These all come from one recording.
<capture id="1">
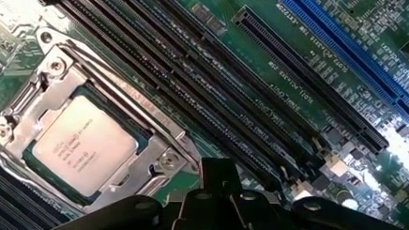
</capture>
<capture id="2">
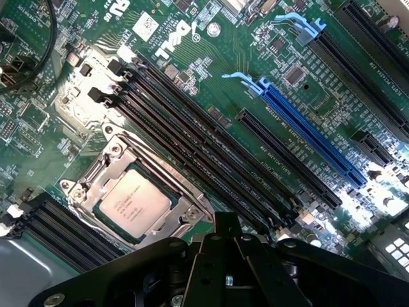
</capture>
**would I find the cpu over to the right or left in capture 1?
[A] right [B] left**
B

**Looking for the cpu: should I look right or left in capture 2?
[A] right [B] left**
B

